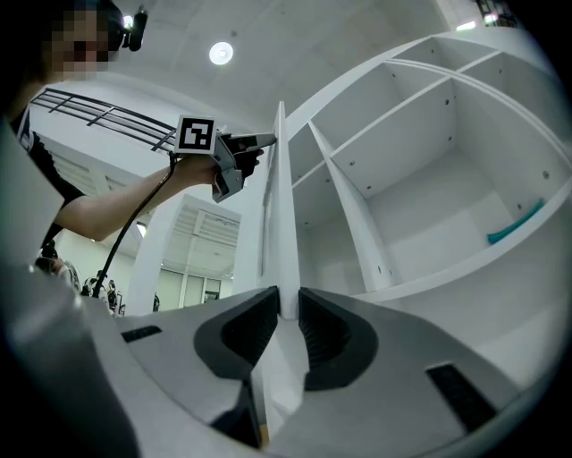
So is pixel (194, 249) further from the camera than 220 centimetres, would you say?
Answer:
yes
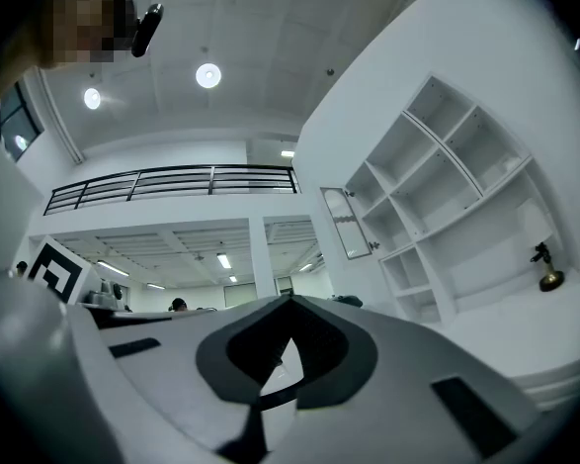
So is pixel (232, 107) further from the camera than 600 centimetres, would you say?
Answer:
no
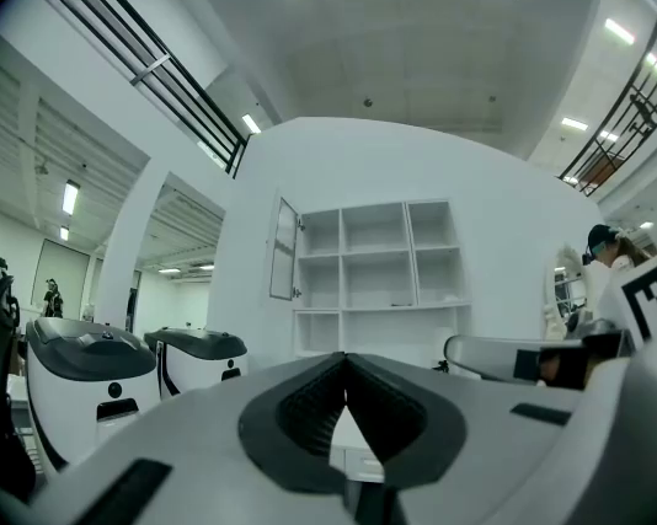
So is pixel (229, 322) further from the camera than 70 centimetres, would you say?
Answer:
yes
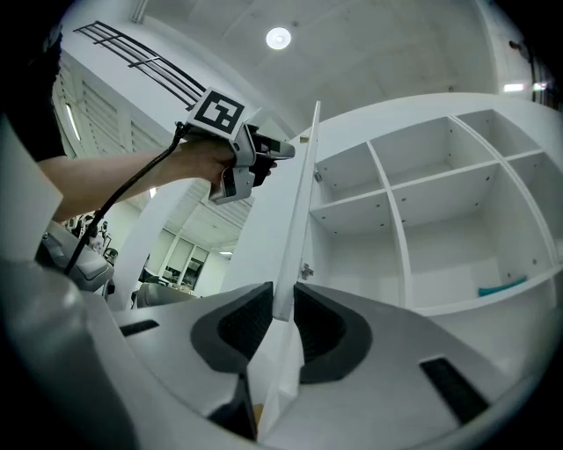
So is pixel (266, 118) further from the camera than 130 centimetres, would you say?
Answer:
yes
